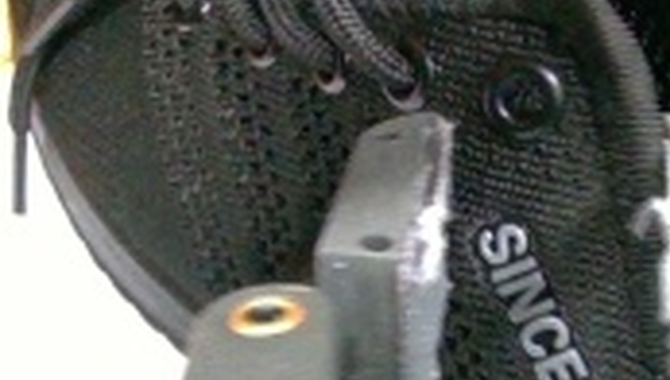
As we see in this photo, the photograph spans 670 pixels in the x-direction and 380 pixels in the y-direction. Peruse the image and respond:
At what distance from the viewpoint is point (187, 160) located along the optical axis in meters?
0.142

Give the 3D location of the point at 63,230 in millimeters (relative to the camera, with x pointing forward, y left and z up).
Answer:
(202, 59, -9)

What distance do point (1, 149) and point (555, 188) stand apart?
5.65 inches

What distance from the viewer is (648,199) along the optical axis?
105mm

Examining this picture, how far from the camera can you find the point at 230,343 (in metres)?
0.072

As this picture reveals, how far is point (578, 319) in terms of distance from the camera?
116 millimetres

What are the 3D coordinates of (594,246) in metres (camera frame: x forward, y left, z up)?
(0.115, -0.037, -0.008)

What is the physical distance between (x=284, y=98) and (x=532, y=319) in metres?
0.051

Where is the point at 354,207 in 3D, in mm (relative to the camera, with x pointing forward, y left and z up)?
(87, -2, -2)

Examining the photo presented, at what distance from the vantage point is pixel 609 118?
0.360ft

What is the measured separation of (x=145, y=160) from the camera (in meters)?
0.147

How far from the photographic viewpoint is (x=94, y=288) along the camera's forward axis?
0.641 feet

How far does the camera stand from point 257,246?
13.6 centimetres

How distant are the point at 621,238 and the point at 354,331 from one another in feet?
0.168

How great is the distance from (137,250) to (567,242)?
0.071 meters

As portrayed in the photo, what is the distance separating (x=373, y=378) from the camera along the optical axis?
79 mm

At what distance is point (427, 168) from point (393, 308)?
2.2cm
